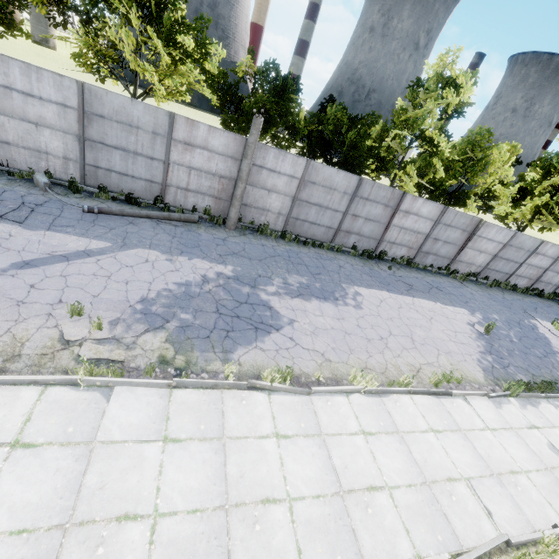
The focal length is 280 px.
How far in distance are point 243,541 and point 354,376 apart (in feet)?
13.2

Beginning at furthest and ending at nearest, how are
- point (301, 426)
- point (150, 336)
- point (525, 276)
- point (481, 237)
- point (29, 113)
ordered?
1. point (525, 276)
2. point (481, 237)
3. point (29, 113)
4. point (150, 336)
5. point (301, 426)

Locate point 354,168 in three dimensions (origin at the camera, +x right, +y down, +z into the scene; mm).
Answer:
(4379, -6531, 16391)

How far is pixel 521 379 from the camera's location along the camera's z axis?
9.32 metres

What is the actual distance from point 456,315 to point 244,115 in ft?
44.9

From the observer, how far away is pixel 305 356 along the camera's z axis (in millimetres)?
7379

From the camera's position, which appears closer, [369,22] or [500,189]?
[500,189]

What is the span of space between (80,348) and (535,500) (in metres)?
9.98

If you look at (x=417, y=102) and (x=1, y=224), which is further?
(x=417, y=102)

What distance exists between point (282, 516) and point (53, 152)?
13720 millimetres

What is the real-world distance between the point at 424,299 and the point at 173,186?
499 inches

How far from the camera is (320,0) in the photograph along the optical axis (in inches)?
2726

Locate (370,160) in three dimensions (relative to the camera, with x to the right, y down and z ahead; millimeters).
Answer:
(5536, -7232, 16953)

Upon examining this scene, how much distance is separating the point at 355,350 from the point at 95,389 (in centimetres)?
646

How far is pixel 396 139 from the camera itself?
52.0 feet

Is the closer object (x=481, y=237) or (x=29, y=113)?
(x=29, y=113)

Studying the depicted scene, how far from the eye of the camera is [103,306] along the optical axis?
6543 mm

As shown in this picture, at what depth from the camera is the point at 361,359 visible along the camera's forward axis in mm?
8039

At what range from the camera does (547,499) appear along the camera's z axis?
612cm

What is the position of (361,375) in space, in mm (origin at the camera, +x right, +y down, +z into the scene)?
(2034, 2382, 6961)

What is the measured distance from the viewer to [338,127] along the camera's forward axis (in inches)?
586

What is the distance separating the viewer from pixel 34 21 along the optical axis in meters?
63.9

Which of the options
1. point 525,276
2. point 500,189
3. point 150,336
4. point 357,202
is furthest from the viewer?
point 500,189
